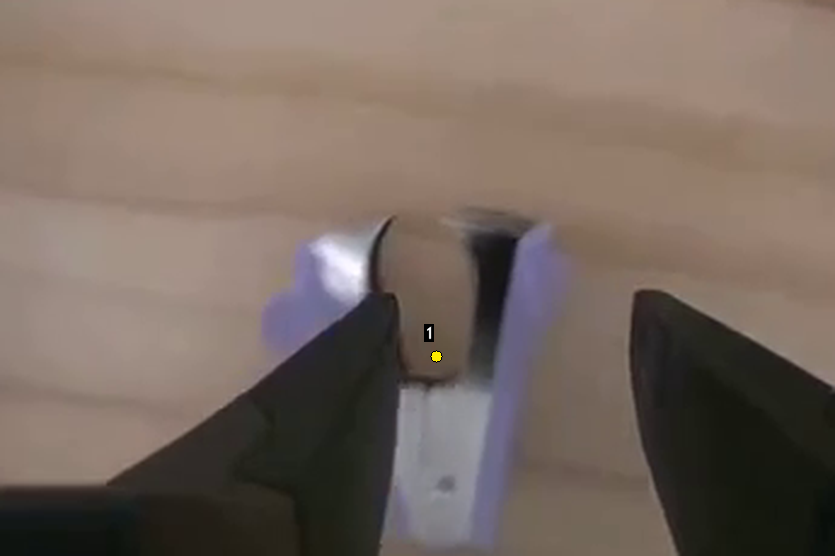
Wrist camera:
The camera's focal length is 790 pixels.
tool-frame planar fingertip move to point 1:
1.3 cm left, 1.9 cm down
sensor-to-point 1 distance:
13.6 cm
